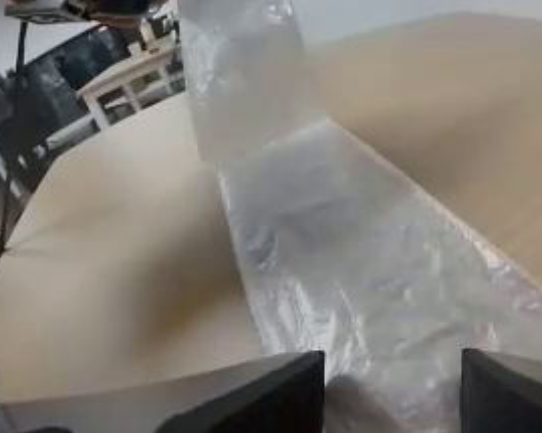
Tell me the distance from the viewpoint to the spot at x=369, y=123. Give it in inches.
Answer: 10.1 in
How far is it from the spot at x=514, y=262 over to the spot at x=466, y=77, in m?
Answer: 0.270 m
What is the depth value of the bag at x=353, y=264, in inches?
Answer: 5.9 in
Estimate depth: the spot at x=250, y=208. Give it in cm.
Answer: 22.0 cm
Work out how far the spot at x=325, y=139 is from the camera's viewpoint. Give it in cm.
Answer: 25.9 cm
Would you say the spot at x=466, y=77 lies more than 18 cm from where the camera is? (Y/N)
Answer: Y
